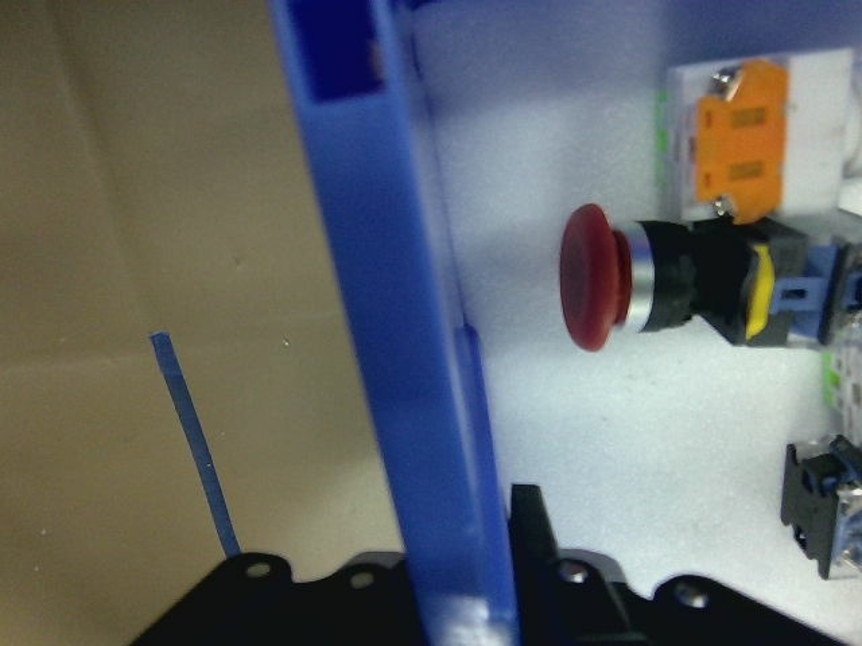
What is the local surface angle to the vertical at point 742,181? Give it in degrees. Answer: 86°.
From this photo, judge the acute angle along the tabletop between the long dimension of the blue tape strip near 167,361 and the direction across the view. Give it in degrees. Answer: 82°.
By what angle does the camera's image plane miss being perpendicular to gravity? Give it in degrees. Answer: 23°.
